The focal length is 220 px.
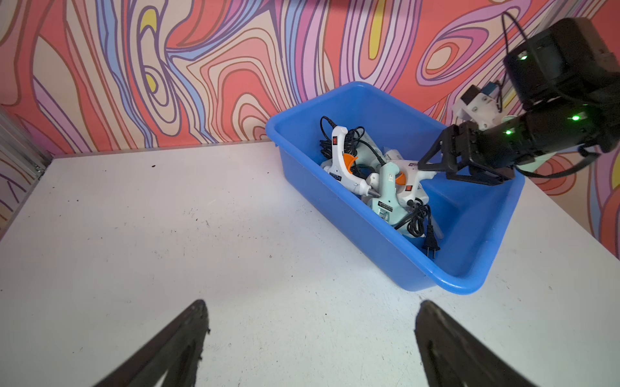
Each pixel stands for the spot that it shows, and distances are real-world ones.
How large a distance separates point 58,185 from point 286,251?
0.459 meters

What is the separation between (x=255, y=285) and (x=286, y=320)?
0.224 feet

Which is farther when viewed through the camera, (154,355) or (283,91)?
(283,91)

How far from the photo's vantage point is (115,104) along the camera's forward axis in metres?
0.442

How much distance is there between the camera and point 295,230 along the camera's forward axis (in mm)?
406

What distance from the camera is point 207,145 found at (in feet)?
1.771

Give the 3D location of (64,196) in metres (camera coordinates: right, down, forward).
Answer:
(-0.461, 0.012, 0.403)

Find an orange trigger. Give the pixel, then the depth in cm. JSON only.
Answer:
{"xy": [401, 180], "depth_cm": 42.8}

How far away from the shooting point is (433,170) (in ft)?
1.226

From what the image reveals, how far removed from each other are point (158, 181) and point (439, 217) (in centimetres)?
59.5

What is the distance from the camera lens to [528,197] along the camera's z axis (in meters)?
0.528

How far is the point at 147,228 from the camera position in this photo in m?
0.382

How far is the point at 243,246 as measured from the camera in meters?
0.378

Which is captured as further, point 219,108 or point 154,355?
point 219,108

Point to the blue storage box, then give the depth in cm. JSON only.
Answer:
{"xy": [352, 231], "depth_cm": 37.4}

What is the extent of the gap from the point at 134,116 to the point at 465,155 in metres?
0.636

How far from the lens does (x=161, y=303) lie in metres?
0.313

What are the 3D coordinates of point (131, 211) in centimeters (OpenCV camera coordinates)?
(-33.1, 3.8, 39.8)

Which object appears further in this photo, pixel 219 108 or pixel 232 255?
pixel 219 108
